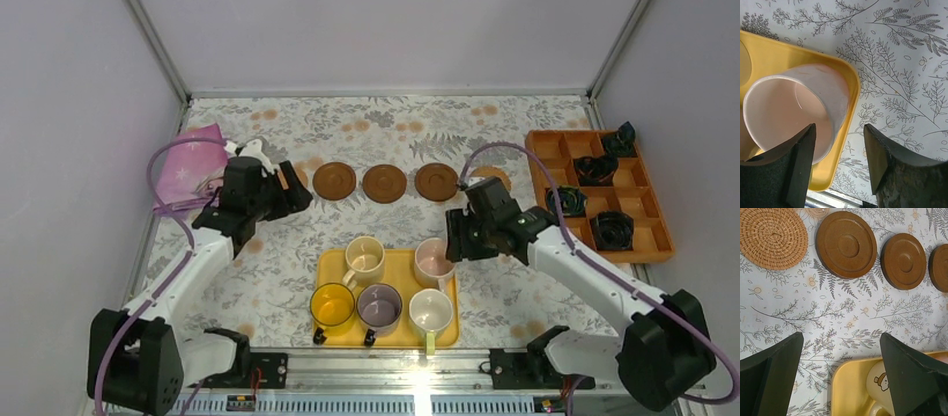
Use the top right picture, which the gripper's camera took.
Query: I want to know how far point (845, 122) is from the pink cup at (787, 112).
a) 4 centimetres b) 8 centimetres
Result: b
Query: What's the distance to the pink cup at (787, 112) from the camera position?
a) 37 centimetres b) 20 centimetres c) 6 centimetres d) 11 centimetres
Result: b
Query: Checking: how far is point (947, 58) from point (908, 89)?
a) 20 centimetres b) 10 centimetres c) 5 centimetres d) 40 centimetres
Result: c
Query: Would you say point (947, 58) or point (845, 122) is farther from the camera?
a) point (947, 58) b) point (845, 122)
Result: b
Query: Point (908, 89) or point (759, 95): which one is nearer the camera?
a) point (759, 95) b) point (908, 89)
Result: a
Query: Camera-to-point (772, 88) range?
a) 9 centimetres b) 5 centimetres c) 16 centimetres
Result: c
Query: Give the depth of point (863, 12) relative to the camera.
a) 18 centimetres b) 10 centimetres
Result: a
